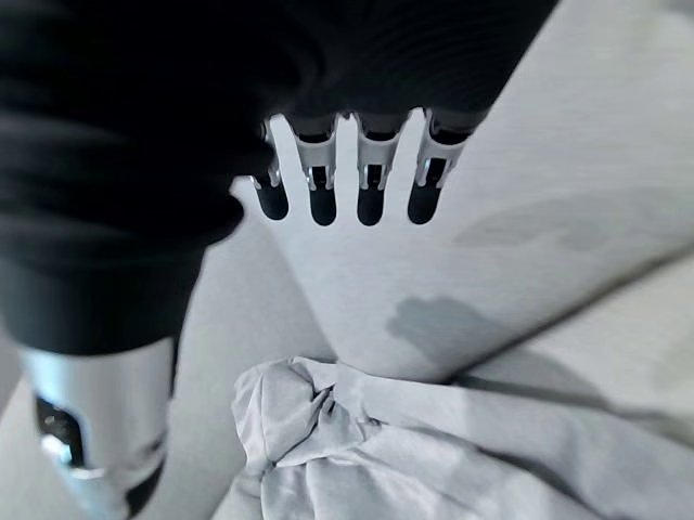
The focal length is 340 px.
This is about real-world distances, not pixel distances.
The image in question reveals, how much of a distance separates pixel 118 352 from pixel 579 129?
0.273 meters

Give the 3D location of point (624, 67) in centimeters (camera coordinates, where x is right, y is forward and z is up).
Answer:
(17.6, 20.3, 12.6)

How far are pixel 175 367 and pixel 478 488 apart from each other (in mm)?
221

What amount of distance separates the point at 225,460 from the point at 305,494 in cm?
18.1

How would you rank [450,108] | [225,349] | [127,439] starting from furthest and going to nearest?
[225,349], [450,108], [127,439]

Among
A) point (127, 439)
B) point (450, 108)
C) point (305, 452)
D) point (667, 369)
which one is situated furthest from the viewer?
point (305, 452)

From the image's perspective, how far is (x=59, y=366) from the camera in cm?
5.2

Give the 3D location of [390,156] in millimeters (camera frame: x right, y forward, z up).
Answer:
(26, 149, 52)

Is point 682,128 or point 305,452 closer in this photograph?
point 682,128

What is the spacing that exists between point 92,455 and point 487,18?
102 mm

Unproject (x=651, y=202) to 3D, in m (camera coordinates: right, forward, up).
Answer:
(0.184, 0.196, 0.043)

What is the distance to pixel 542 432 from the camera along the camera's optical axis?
199 mm

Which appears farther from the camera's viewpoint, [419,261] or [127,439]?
[419,261]

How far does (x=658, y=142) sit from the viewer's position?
0.637 ft

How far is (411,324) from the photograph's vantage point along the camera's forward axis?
11.42 inches

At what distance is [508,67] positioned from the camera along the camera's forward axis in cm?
7.3

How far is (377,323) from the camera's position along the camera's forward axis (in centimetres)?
30.9

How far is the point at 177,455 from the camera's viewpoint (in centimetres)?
46.7

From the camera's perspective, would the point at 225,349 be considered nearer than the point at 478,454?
No

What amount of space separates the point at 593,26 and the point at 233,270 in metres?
0.399

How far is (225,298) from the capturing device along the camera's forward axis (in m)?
0.447

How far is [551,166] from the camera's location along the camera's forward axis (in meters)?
0.227

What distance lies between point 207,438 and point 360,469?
25.7cm
